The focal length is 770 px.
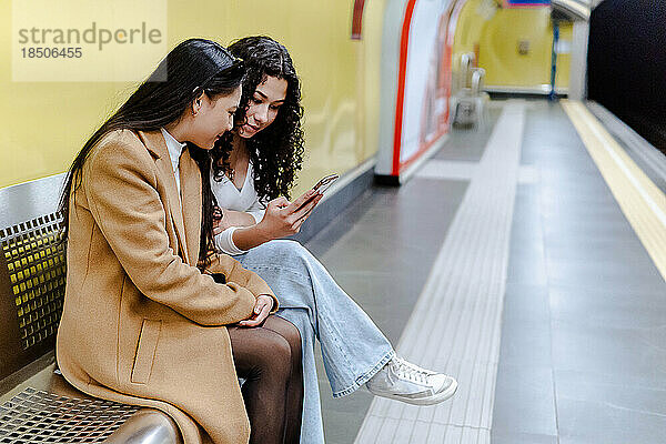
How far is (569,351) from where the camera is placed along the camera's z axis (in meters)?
3.35

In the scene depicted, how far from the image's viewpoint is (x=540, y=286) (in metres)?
4.27

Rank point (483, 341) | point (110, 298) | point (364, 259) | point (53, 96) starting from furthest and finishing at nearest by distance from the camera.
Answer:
point (364, 259), point (483, 341), point (53, 96), point (110, 298)

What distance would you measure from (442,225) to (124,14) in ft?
11.4

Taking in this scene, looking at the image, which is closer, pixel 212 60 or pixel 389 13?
pixel 212 60

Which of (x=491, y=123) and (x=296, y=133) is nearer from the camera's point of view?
(x=296, y=133)

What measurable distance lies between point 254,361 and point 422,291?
2396 mm

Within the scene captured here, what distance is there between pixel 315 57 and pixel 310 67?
0.53 ft

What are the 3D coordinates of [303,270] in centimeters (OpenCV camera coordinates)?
(-8, 13, 210)

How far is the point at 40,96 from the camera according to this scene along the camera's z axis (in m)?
2.24

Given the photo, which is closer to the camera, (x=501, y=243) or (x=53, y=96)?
(x=53, y=96)

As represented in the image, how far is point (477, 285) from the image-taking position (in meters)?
4.26

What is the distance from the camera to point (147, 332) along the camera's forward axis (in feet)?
5.52

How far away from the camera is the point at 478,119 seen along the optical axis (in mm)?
13148

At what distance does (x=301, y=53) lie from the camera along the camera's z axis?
4680 mm

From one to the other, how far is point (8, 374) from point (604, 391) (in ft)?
7.13

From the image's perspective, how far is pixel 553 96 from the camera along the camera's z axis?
22.3 m

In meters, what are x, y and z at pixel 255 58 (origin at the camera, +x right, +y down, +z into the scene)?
(-0.21, -0.45, 2.12)

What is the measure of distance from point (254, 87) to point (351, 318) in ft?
2.29

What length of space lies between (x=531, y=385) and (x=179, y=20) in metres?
2.01

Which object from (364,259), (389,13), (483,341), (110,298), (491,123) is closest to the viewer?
(110,298)

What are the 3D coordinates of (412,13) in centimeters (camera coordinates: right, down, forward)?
(75, -195, 723)

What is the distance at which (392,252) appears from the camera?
4.86 m
